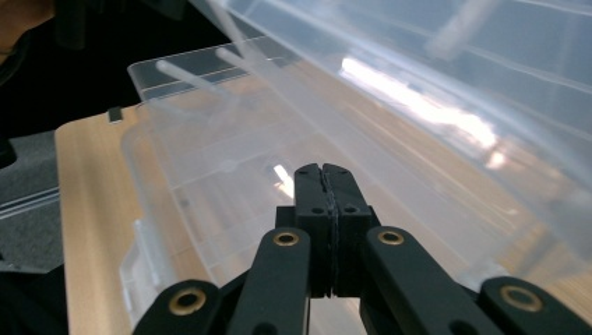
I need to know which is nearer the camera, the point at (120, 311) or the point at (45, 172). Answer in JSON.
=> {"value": "point at (120, 311)"}
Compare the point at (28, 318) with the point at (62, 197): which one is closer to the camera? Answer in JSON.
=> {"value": "point at (28, 318)"}
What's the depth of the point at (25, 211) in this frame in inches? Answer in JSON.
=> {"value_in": 46.0}
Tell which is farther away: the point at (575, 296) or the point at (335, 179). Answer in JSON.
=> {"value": "point at (575, 296)"}
